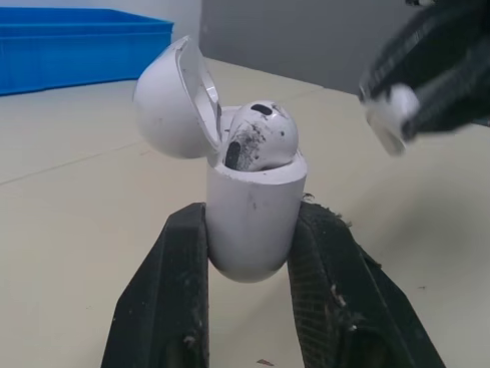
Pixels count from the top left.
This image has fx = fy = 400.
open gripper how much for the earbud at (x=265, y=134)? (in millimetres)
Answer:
13mm or so.
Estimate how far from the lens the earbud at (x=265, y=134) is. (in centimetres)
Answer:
Depth: 7.4cm.
